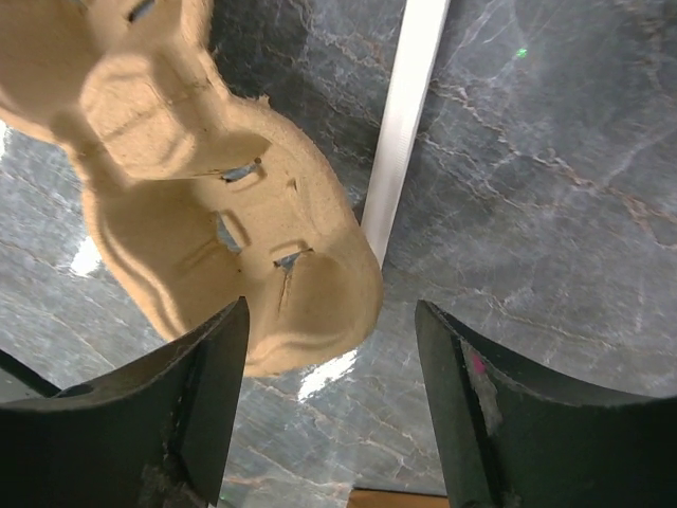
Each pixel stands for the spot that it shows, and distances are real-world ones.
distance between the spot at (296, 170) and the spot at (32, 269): 208 mm
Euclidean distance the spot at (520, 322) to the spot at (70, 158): 192 mm
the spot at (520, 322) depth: 185 mm
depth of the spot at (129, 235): 161 mm
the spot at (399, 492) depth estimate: 277 mm
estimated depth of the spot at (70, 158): 144 mm
